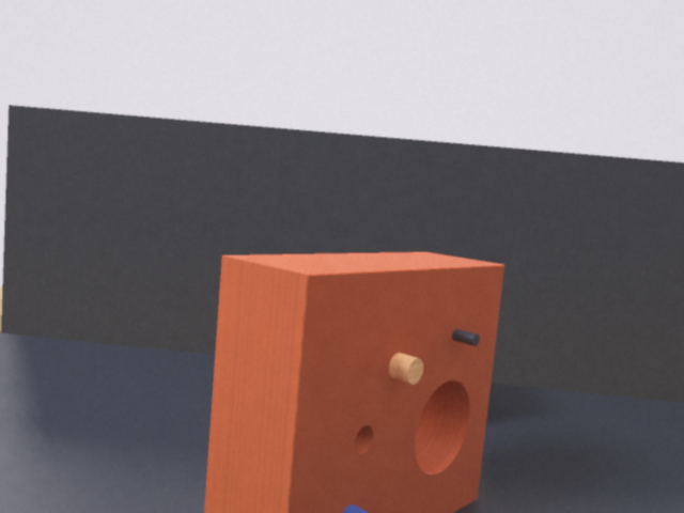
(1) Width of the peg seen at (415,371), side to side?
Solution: approximately 1.2 cm
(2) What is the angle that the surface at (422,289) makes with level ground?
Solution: approximately 90 deg
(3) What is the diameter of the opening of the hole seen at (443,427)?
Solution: approximately 5.2 cm
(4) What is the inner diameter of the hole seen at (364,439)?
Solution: approximately 1.3 cm
